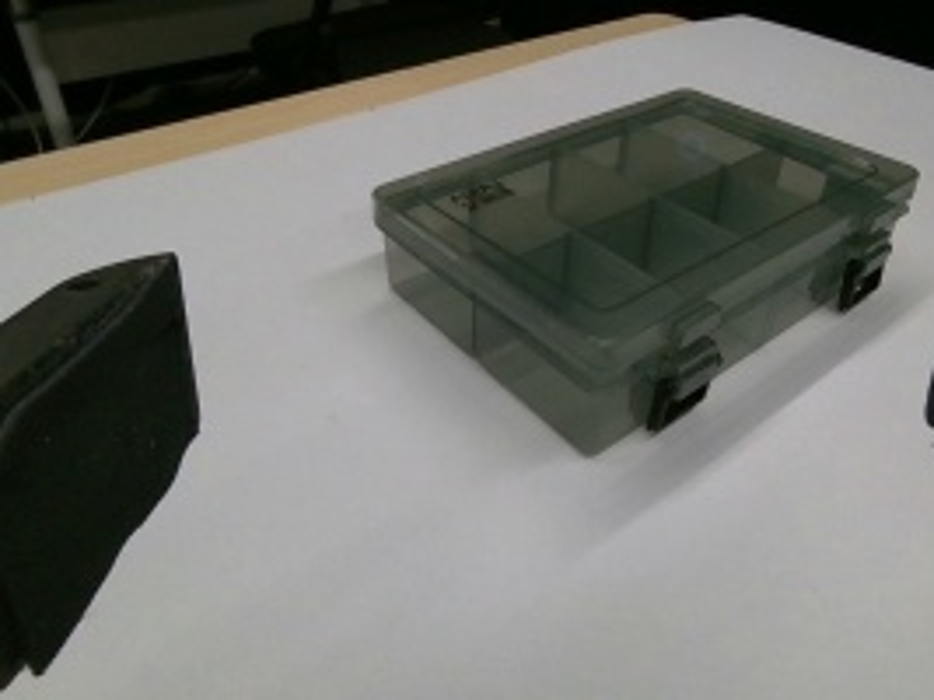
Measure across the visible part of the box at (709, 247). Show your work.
Real size ≈ 20.9 cm
Endpoints: (446, 332), (916, 181)
Size in the image = √((916 - 446)² + (332 - 181)²) = 494 px
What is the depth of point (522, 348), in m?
0.262
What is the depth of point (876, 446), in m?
0.265
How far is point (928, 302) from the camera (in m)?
0.336
